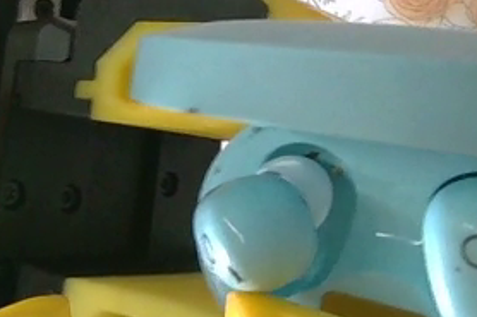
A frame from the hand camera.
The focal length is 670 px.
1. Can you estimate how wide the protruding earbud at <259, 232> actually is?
2.0 centimeters
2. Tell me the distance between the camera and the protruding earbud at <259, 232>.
8.9 centimeters
